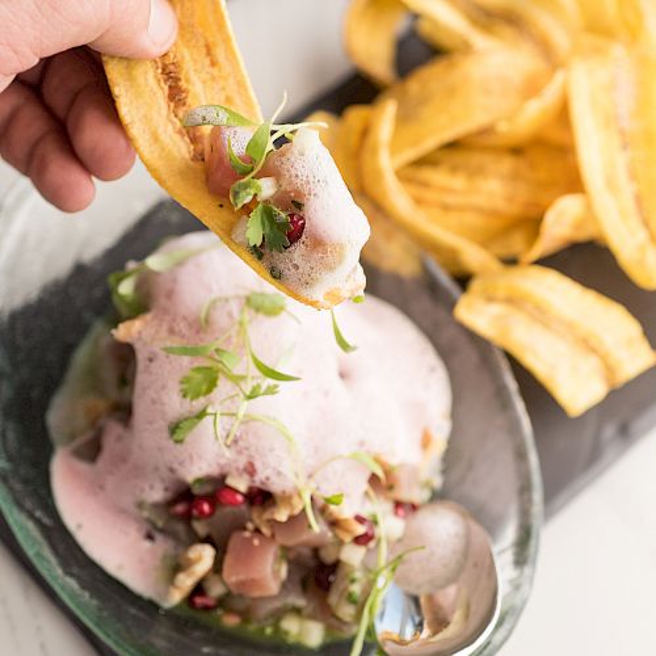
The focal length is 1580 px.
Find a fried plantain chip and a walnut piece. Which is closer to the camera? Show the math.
Fried plantain chip: at (493, 179), depth ≈ 50.5 cm
Walnut piece: at (190, 571), depth ≈ 42.1 cm
Compare the depths: 42.1 < 50.5
Closer: walnut piece
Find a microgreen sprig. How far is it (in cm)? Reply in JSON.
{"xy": [249, 167], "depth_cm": 35.7}
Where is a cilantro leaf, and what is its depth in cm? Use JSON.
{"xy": [131, 280], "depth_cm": 44.2}
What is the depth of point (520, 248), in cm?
50.7
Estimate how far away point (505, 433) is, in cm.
46.9
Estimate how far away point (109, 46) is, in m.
0.372
